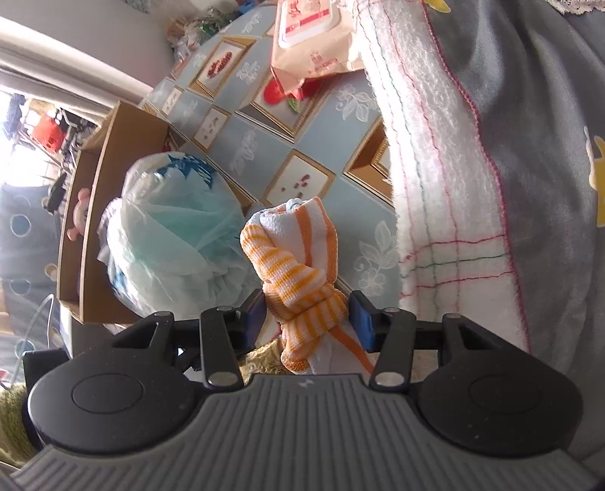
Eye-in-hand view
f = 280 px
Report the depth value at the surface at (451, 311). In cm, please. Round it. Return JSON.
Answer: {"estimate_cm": 14}
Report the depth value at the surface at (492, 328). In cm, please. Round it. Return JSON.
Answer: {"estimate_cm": 13}
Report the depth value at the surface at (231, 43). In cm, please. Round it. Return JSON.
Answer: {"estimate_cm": 43}
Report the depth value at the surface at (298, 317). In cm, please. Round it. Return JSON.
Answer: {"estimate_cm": 13}
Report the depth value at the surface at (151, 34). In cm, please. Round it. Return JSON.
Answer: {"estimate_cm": 133}
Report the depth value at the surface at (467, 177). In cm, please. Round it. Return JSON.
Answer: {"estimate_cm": 15}
